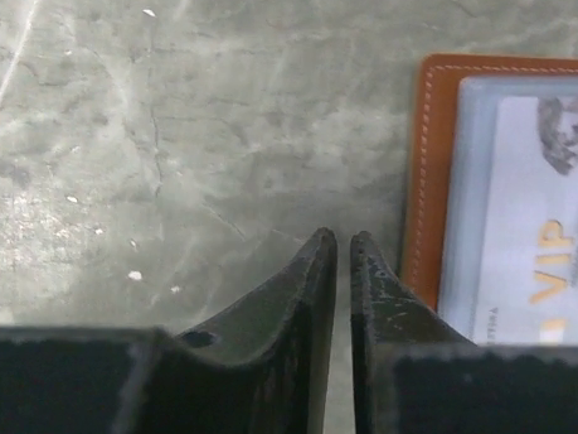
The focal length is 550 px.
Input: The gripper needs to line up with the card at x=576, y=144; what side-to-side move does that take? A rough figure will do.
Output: right by 0.07 m
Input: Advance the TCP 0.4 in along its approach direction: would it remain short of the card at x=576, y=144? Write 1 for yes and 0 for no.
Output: 1
